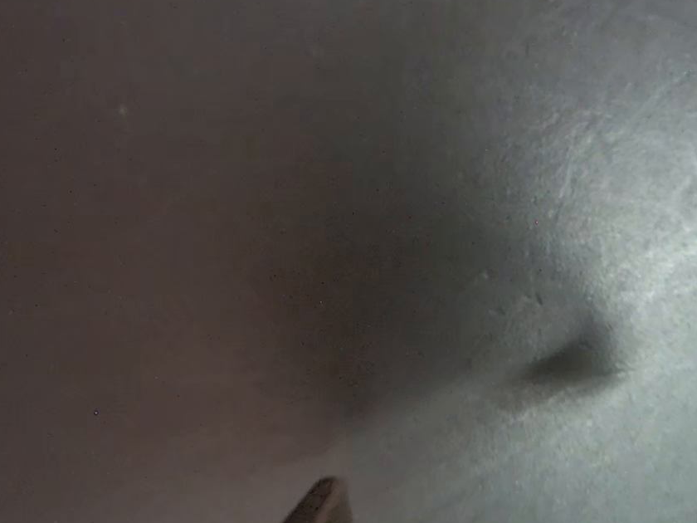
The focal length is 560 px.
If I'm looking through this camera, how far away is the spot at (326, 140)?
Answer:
around 9.6 cm
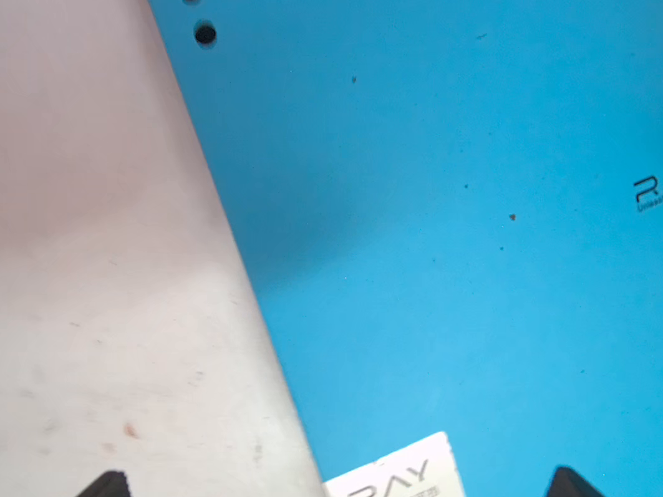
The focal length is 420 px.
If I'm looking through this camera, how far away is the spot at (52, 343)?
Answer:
around 17.8 cm
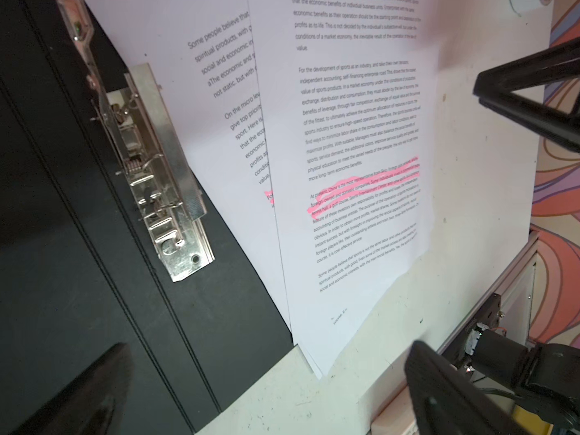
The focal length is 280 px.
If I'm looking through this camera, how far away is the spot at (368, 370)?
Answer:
around 31.7 cm
